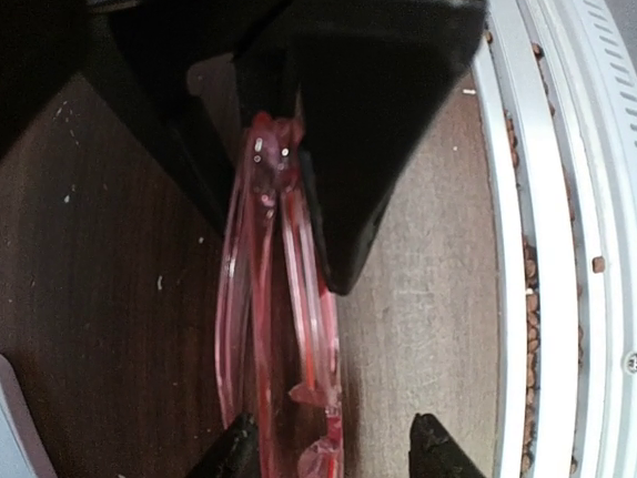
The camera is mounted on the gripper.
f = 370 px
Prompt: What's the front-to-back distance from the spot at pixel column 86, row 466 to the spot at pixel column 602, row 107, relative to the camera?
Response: Approximately 4.0 centimetres.

